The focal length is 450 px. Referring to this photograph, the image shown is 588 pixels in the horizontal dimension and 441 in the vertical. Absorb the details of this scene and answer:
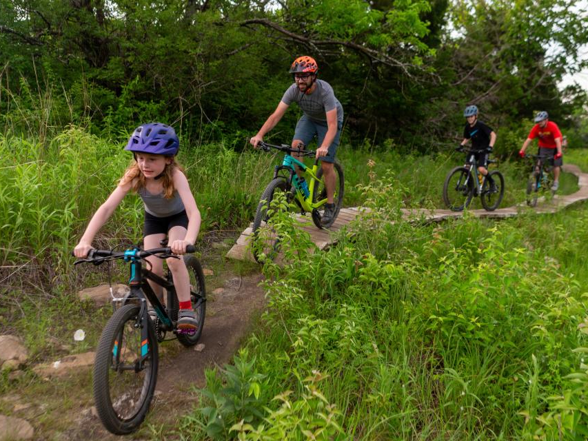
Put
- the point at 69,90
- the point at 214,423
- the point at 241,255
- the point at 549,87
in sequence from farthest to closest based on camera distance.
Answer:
1. the point at 549,87
2. the point at 69,90
3. the point at 241,255
4. the point at 214,423

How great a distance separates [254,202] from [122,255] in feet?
14.0

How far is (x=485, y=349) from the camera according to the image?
3364 mm

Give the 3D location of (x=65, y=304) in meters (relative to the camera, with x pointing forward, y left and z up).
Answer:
(3.98, 2.05, -0.76)

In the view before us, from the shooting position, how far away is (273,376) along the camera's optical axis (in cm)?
310

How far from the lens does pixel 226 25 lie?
848 cm

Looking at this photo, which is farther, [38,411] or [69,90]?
[69,90]

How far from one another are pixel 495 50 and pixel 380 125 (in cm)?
781

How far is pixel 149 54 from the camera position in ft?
25.6

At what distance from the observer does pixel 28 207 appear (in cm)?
433

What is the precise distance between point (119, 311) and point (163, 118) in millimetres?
6164

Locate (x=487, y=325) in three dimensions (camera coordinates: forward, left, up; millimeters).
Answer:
(3406, -1470, -801)

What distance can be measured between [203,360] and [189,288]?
612mm

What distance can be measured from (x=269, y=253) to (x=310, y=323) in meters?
1.47

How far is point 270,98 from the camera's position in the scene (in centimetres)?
982

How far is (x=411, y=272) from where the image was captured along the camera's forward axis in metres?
4.29

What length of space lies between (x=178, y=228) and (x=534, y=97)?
62.7 feet

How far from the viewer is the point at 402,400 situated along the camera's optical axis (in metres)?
2.94

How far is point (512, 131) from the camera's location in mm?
15750

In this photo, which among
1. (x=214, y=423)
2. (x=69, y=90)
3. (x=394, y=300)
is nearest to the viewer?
(x=214, y=423)

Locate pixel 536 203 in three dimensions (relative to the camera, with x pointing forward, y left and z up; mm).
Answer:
(10440, -5660, 394)

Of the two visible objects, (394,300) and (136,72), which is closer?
(394,300)

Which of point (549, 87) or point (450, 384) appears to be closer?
point (450, 384)
